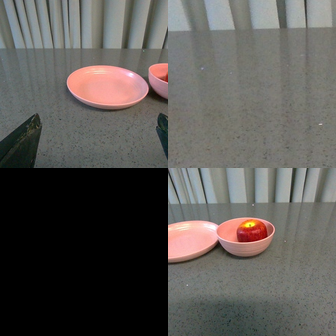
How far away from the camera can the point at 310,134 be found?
32.9 centimetres

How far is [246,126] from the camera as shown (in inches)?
14.12

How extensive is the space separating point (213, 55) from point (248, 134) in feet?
0.920

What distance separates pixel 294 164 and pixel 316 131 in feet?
0.206

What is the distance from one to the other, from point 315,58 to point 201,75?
198 mm

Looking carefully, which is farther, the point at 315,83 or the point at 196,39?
the point at 196,39

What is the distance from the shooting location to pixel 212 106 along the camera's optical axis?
1.350 feet

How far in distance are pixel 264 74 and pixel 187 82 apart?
0.117 m

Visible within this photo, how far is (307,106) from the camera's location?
0.384 metres

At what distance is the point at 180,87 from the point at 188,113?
0.293 feet

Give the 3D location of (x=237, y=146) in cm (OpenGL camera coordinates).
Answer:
(-1.5, -6.6, -32.5)

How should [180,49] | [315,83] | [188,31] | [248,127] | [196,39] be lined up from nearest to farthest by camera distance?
[248,127] < [315,83] < [180,49] < [196,39] < [188,31]

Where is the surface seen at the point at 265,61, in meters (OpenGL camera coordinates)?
(0.025, 0.038, -0.542)

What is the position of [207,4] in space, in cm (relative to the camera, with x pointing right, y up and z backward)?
(-9.7, 18.2, -74.4)

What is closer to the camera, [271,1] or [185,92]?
[185,92]

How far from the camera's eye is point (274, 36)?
2.211 ft

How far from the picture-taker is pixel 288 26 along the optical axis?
73.1cm

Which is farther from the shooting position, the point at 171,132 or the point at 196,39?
the point at 196,39

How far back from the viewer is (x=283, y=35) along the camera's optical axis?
675 mm

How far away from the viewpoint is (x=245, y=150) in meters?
0.316

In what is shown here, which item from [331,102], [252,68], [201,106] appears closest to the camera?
[331,102]

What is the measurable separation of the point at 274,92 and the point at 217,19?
37.4cm

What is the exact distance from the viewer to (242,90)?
1.462ft
